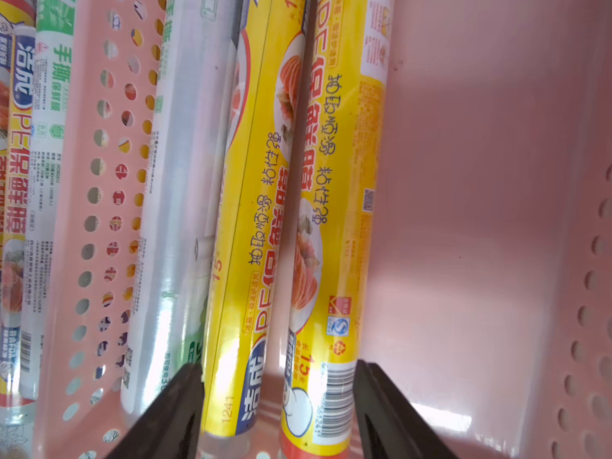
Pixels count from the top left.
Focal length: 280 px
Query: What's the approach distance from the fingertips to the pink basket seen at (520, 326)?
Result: 4.6 centimetres.
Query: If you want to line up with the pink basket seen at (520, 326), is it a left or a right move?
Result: Right.
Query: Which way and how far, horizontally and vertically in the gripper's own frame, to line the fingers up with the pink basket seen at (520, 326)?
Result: 12.8 centimetres right / 2.1 centimetres down.
